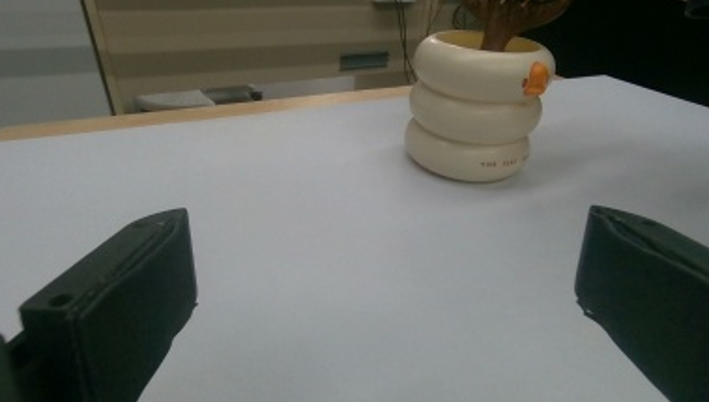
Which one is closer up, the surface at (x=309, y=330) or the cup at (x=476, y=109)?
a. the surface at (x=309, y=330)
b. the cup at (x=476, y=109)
a

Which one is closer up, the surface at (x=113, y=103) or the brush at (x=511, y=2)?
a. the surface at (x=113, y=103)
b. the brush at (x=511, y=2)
b

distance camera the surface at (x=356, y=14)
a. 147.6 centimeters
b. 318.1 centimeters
a

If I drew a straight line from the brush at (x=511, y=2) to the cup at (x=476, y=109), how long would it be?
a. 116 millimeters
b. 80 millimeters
b

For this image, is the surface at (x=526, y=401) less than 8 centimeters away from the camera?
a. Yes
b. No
b

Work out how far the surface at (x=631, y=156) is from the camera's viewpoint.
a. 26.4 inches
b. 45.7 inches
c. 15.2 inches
c

